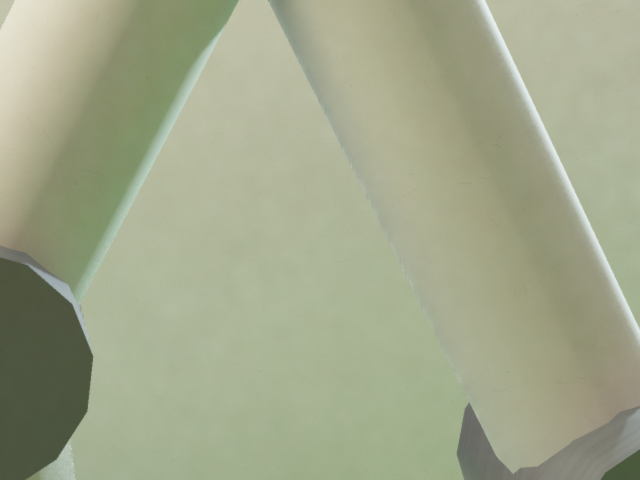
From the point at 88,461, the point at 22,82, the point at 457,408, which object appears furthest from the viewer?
the point at 88,461

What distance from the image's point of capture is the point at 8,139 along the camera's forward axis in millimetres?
342

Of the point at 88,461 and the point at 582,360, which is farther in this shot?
the point at 88,461

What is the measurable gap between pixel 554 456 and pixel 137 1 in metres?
0.181

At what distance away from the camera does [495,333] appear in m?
0.361

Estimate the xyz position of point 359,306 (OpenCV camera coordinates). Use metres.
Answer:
(0.024, 0.040, 0.736)

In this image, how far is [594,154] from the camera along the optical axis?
2.113 ft

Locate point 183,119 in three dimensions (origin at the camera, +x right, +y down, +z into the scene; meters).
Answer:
(-0.084, -0.074, 0.754)

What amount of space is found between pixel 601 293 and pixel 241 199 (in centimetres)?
41.0

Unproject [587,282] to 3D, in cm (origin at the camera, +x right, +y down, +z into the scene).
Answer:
(7.9, 1.3, 36.2)

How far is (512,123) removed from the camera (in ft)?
1.159

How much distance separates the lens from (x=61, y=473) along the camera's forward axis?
1.259 ft

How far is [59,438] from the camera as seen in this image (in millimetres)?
352

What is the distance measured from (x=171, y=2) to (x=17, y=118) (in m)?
0.054

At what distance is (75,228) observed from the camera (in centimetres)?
35.3

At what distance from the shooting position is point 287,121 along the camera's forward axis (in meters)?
0.721

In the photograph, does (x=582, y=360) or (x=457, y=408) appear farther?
(x=457, y=408)

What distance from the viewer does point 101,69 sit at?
34.0cm

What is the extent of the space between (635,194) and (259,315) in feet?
0.826

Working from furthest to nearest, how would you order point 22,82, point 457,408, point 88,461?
1. point 88,461
2. point 457,408
3. point 22,82

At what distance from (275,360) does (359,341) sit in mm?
63

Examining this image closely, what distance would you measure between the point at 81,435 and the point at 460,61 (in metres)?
0.595
